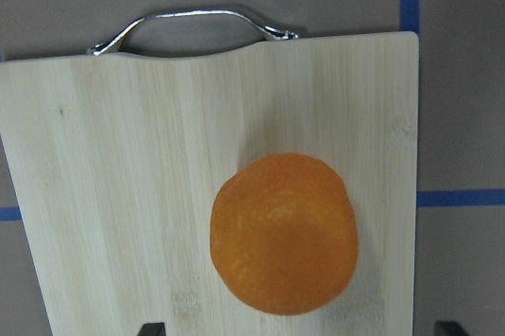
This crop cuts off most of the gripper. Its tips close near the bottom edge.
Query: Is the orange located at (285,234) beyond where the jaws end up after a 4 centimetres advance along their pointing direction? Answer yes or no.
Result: no
